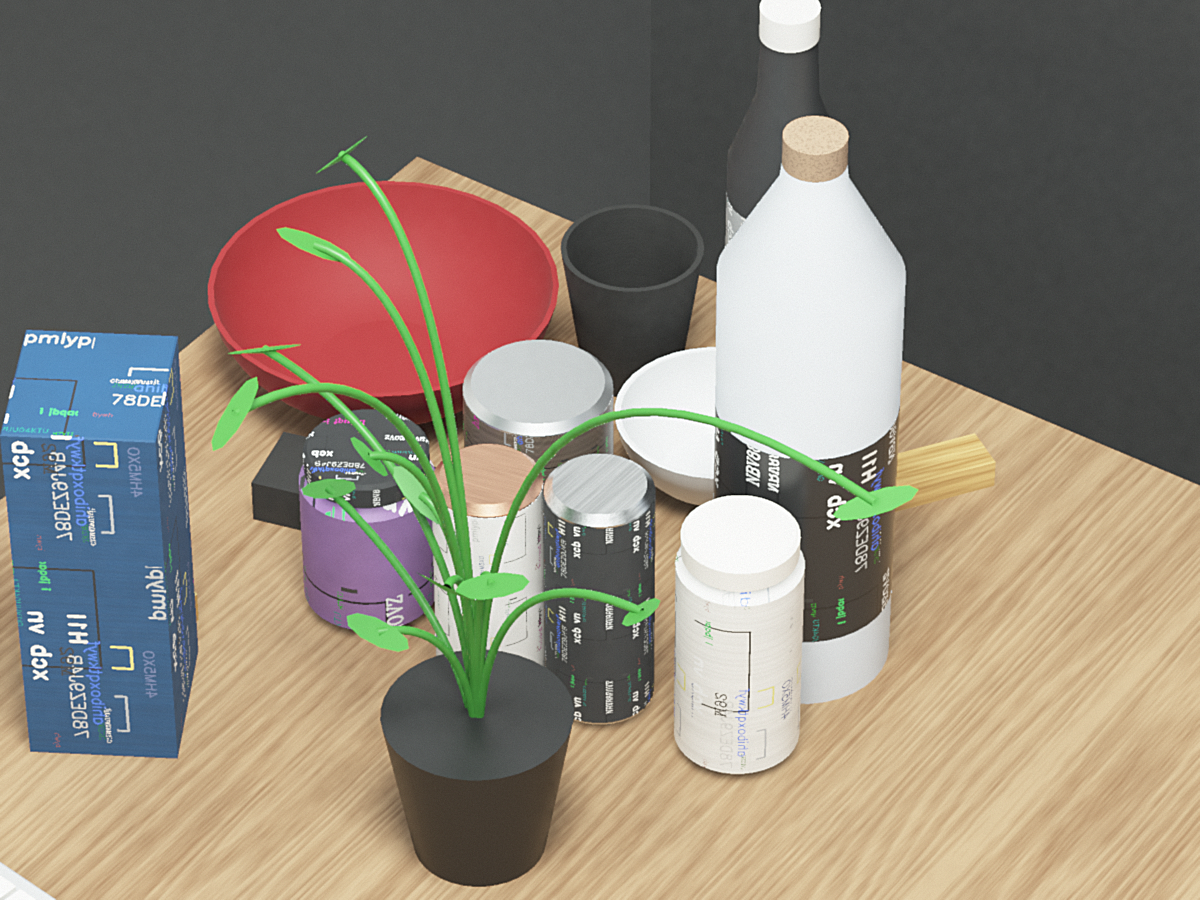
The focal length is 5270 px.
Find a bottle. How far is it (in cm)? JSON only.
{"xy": [816, 391], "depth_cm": 244.9}
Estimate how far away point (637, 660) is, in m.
2.54
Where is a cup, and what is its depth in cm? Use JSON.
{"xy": [631, 285], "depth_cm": 277.6}
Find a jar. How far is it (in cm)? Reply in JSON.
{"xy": [342, 545], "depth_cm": 257.4}
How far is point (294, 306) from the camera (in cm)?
279.5
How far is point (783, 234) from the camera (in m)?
2.42
